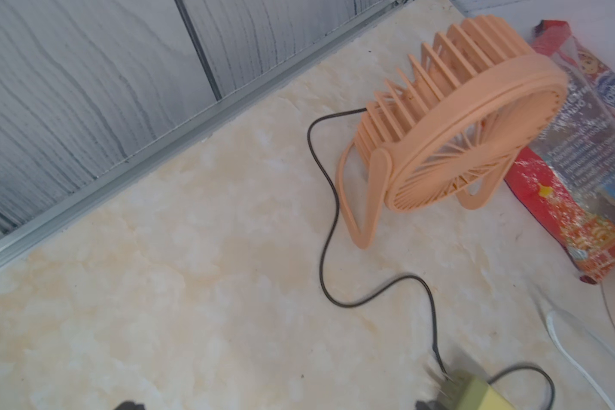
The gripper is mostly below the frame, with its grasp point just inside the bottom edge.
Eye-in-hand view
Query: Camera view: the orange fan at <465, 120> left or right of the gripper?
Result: Right
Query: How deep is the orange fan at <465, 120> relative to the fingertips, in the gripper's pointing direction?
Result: 4.3 in
